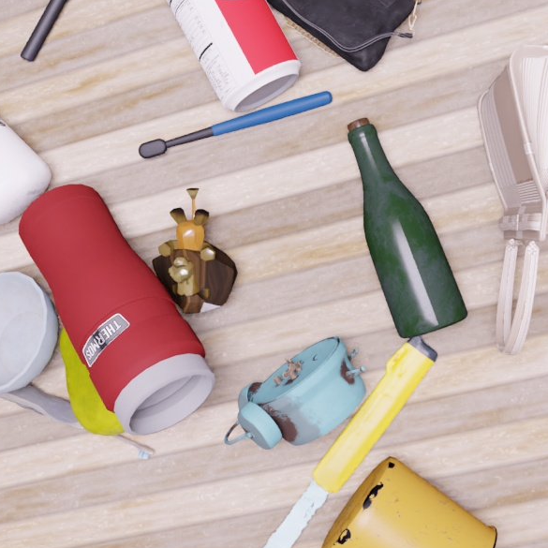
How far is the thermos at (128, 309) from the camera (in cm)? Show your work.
Edge pixels: (50, 189), (178, 421)
True span across the line of sight ~ 20.9 cm
Apparent span = sqrt((178 - 50)**2 + (421 - 189)**2) = 265 px
Focal length ~ 860 px
Depth = focal length * true span / apparent span = 860 * 20.9 / 265 = 67.8 cm
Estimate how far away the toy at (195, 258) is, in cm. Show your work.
Edge pixels: (172, 209), (220, 307)
True span across the line of sight ~ 8.9 cm
Apparent span = sqrt((220 - 172)**2 + (307 - 209)**2) = 109 px
Depth = focal length * true span / apparent span = 860 * 8.9 / 109 = 70.2 cm
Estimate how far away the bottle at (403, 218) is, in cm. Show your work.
Edge pixels: (356, 119), (435, 330)
True span across the line of sight ~ 17.7 cm
Apparent span = sqrt((435 - 356)**2 + (330 - 119)**2) = 225 px
Depth = focal length * true span / apparent span = 860 * 17.7 / 225 = 67.7 cm
